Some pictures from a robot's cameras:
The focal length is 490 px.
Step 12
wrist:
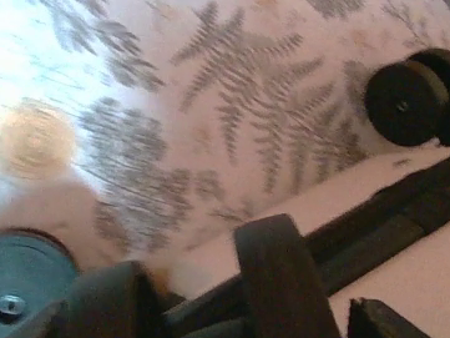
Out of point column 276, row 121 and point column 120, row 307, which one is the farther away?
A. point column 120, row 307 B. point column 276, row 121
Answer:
B
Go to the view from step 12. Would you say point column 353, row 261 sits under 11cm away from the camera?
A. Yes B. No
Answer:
B
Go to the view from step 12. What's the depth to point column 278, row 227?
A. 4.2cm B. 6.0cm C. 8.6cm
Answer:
C
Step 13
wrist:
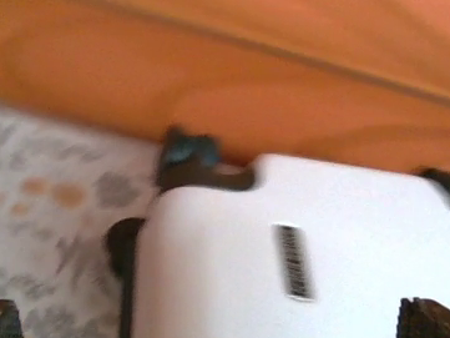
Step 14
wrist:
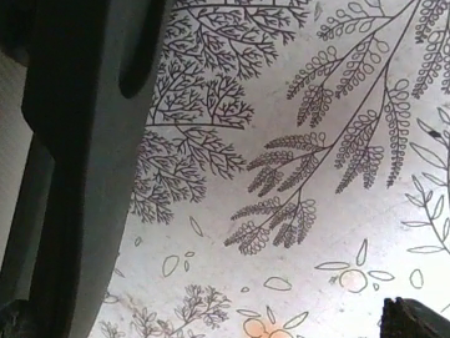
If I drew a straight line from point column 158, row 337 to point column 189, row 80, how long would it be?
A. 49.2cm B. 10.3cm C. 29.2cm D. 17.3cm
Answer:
B
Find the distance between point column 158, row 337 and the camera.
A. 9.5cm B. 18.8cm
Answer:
B
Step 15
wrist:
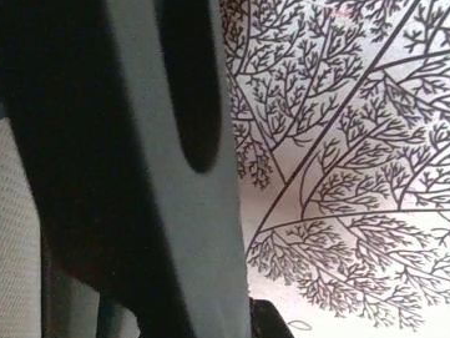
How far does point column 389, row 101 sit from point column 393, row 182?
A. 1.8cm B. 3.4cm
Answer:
A
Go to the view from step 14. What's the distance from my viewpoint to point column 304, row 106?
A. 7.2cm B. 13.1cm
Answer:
B
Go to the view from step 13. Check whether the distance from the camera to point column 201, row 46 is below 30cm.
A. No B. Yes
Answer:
A
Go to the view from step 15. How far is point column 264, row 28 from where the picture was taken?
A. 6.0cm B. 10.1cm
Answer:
B
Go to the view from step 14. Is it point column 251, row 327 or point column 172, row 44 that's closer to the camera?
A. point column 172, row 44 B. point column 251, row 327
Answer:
A
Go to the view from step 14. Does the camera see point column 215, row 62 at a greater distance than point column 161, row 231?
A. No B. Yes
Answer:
A
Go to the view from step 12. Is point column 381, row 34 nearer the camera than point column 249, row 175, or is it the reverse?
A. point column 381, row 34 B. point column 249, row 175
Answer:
B
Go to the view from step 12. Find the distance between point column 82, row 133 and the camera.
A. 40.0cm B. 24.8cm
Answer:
B
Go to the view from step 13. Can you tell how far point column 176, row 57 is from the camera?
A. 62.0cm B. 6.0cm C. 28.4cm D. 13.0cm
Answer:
A
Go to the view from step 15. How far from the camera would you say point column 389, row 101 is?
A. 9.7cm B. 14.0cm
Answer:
A
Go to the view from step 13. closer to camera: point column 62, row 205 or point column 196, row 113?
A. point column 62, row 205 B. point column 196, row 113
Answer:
A
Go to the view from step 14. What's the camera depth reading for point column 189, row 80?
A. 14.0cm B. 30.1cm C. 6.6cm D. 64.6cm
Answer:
A
